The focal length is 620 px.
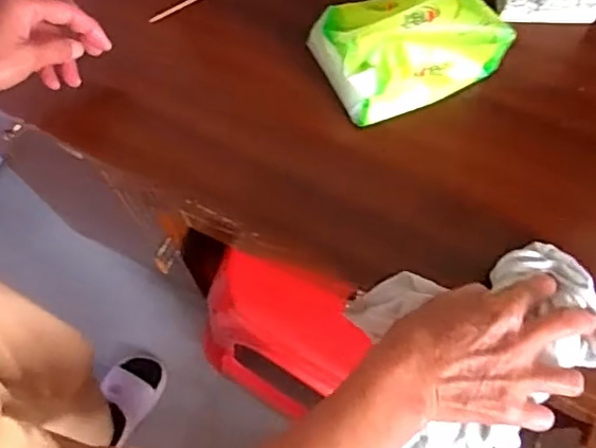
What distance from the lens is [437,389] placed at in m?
0.387

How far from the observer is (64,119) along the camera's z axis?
1.678 feet

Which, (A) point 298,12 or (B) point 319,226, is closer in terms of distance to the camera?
(B) point 319,226

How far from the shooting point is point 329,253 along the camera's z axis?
1.600 ft

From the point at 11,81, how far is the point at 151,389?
812mm

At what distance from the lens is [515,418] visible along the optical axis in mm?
399

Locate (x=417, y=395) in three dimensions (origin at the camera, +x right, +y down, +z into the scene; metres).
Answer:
(0.068, 0.096, 0.379)

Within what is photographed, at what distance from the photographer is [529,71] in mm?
529

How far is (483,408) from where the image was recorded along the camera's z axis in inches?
15.53

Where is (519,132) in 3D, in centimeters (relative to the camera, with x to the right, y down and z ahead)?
(18.1, -7.8, 51.6)

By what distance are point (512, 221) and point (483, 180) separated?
0.041 metres

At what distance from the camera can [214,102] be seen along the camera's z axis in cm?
51.5

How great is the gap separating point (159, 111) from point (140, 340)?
814mm

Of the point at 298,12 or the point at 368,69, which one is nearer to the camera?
the point at 368,69

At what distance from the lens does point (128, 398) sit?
1105 mm

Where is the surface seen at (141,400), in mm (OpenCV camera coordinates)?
(-275, 299, 1109)

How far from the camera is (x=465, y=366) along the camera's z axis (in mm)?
390

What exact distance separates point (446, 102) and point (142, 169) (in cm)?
26.1

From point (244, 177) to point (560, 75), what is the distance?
11.14 inches

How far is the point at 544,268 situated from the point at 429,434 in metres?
0.140
